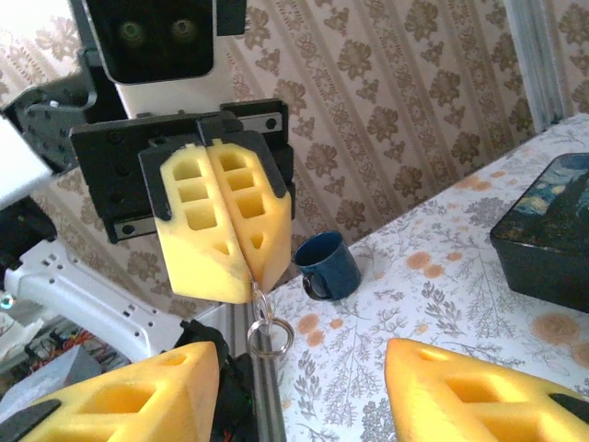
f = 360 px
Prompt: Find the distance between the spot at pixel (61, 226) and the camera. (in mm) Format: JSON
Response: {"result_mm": 678}

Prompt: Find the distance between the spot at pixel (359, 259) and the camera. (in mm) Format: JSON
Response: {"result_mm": 655}

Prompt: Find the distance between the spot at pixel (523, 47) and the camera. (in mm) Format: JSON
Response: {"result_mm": 690}

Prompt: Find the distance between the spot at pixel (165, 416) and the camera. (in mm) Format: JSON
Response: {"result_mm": 61}

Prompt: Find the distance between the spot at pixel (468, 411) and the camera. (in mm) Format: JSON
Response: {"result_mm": 59}

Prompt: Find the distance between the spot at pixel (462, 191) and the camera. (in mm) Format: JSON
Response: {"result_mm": 665}

